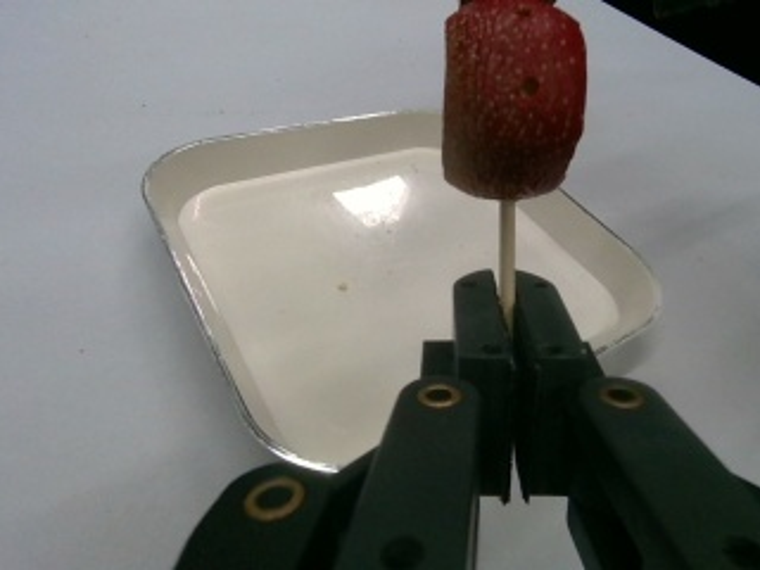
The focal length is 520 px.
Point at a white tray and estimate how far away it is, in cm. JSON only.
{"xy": [326, 238], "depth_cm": 19.7}
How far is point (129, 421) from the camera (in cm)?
13.6
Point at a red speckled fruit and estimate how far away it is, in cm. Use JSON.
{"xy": [514, 89], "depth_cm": 7.7}
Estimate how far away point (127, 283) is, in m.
0.168
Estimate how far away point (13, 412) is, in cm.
13.2
